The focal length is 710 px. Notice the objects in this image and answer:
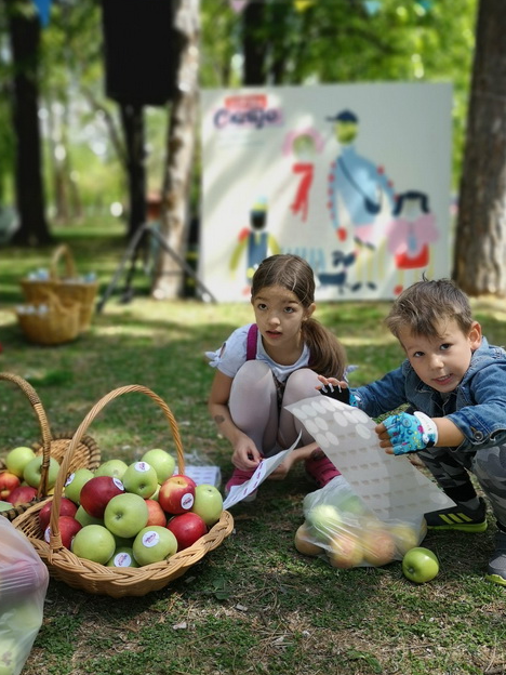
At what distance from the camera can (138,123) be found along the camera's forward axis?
15.0 m

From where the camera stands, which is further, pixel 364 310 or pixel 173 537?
pixel 364 310

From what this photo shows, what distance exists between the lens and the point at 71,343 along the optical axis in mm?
5980

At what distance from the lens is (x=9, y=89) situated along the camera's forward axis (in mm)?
20475

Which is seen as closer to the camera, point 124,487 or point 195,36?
point 124,487

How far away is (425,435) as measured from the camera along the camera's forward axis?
1999 millimetres

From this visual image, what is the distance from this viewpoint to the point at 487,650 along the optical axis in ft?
6.60

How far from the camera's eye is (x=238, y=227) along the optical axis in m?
7.64

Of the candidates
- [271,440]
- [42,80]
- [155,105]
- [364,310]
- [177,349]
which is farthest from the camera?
[42,80]

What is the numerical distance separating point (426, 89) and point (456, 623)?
20.6ft

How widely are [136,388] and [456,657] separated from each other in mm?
1305

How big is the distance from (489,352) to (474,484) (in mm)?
1049

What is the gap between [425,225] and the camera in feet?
24.4

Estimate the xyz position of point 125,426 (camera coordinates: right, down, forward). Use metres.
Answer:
(-0.70, 0.49, 3.92)

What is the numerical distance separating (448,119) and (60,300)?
4300 millimetres

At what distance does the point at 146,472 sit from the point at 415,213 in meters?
5.70

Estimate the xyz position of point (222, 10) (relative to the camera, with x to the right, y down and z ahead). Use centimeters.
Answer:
(-75, -798, 1747)

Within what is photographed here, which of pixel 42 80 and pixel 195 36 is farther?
pixel 42 80

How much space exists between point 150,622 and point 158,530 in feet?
0.91

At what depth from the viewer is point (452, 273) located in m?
7.59

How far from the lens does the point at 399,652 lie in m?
2.01

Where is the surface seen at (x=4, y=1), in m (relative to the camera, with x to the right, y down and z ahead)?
(-4.37, -5.92, 12.65)

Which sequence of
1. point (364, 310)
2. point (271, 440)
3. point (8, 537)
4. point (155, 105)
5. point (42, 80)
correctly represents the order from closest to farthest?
point (8, 537) < point (271, 440) < point (364, 310) < point (155, 105) < point (42, 80)
